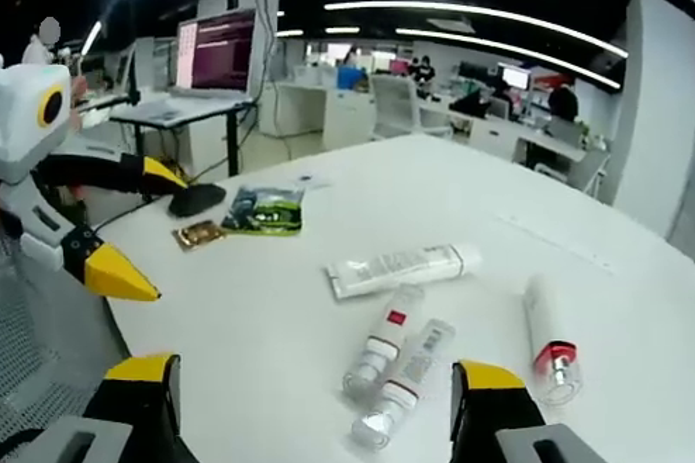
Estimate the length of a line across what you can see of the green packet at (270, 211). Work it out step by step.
Actual span ≈ 11.0 cm
Opposite edges: (229, 209), (301, 213)
Apparent span = √((301 − 229)² + (213 − 209)²) = 72 px
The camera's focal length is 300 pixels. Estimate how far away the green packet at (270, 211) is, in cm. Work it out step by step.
Depth = focal length × actual span / apparent span = 300 × 11.0 / 72 = 45.8 cm
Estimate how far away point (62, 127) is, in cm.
16.6
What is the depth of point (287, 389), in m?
0.204
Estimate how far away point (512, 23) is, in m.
3.230
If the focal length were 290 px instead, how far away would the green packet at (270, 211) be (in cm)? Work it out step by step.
Depth = focal length × actual span / apparent span = 290 × 11.0 / 72 = 44.3 cm
